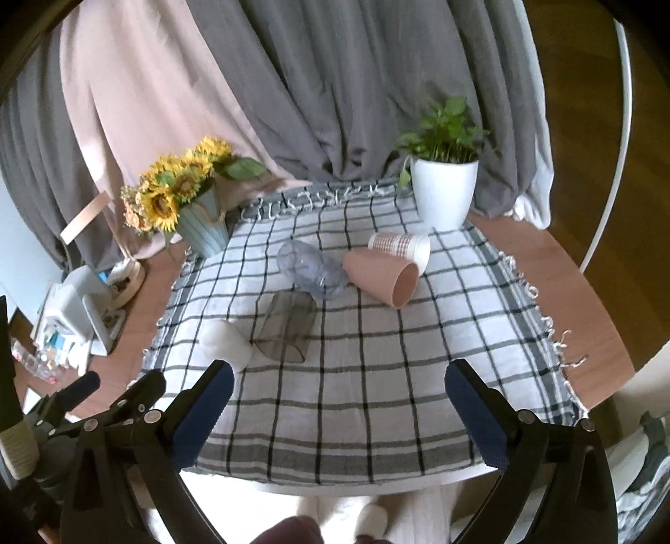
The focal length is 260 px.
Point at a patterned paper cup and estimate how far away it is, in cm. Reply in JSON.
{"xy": [413, 248], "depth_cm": 38.8}
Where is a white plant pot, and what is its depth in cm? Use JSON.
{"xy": [443, 186], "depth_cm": 42.2}
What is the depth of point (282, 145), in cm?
59.3
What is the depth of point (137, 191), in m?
0.390
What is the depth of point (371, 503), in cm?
70.6
